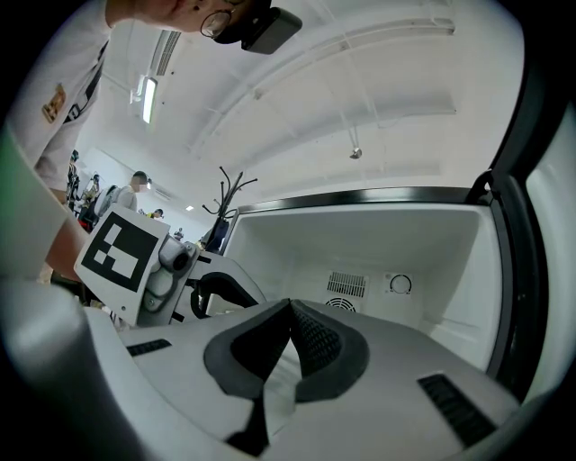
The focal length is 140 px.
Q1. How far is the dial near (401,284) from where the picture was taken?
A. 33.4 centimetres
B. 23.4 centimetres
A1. B

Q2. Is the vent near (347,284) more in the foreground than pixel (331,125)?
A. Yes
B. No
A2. A

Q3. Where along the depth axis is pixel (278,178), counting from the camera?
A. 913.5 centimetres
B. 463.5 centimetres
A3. B

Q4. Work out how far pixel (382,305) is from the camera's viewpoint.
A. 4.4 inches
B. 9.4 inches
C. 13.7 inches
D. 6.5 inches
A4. B

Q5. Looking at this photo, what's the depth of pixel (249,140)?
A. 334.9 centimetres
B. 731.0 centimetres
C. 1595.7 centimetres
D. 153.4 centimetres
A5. A

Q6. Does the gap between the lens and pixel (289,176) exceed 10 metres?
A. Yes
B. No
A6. B

